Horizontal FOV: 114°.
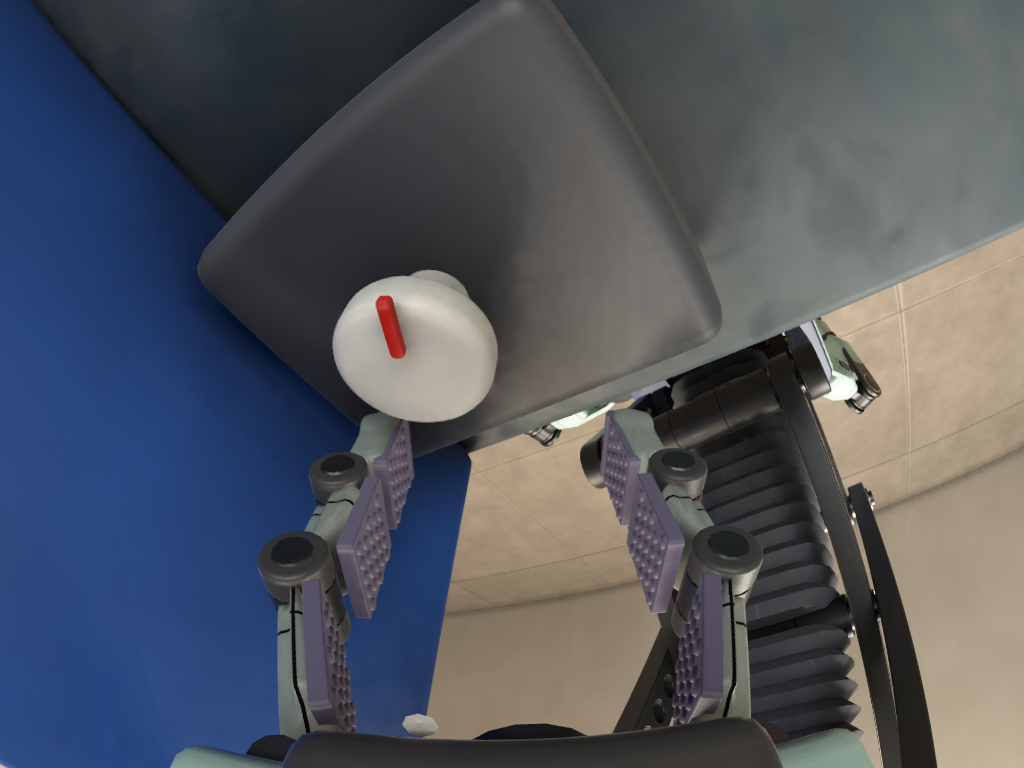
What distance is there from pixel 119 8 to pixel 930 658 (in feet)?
6.35

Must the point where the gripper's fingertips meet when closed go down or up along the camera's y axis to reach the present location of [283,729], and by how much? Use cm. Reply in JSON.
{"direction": "down", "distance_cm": 2.8}

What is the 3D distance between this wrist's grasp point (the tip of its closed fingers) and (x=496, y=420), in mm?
21

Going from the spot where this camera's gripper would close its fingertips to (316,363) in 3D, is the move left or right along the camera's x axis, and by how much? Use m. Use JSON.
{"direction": "left", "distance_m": 0.057}

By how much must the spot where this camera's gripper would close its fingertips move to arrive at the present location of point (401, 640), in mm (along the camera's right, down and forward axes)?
(-37, 65, 22)

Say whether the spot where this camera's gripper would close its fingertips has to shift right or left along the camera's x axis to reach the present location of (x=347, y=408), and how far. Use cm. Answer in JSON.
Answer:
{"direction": "left", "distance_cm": 5.1}

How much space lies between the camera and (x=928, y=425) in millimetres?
1160

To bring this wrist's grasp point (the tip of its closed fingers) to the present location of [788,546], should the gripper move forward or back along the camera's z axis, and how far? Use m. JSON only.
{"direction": "forward", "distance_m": 0.280}

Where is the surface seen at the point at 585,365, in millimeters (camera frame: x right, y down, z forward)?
(19, -5, 134)

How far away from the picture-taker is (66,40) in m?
0.11

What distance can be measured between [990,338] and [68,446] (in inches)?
62.73

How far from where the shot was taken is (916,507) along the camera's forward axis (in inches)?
53.70

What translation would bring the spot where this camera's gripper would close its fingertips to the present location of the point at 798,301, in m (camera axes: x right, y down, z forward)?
(0.103, -0.054, 0.024)

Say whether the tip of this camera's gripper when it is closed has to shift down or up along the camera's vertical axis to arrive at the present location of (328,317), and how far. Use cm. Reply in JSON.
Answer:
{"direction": "up", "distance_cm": 4.2}

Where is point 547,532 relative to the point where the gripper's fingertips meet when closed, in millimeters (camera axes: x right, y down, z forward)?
(121, 478, 1549)

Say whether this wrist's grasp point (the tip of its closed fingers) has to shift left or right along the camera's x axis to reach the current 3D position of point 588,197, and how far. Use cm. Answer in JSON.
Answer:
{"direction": "right", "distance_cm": 1.7}

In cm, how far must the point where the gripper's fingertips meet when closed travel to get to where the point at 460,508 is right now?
8.6

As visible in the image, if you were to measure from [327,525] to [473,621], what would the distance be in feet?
7.90

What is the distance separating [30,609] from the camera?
6.9 centimetres

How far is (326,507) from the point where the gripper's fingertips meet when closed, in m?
0.05
